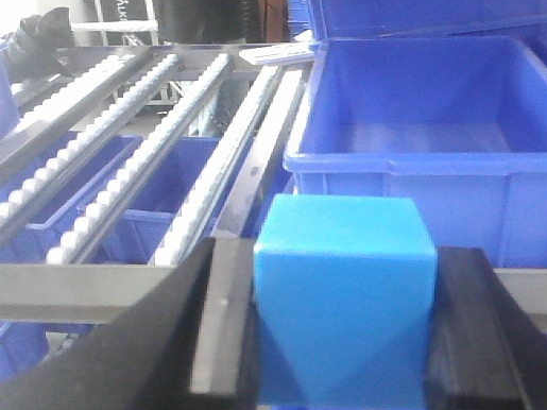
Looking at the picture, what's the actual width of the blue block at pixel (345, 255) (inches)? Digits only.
1.3
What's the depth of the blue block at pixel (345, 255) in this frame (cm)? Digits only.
9.2
